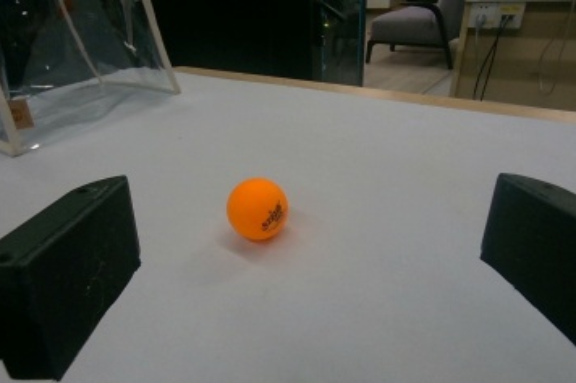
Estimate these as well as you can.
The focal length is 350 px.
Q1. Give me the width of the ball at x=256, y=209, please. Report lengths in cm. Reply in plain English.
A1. About 3.9 centimetres, judging by the image.

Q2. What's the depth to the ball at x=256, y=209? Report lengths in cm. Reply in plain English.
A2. The camera is 21.4 centimetres from the ball at x=256, y=209.

